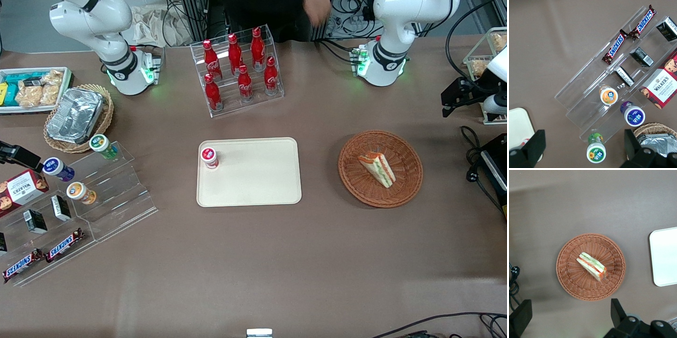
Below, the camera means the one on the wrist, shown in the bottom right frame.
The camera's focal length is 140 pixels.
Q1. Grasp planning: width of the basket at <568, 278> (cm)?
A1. about 29.3cm

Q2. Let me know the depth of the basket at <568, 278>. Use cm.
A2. about 61.5cm

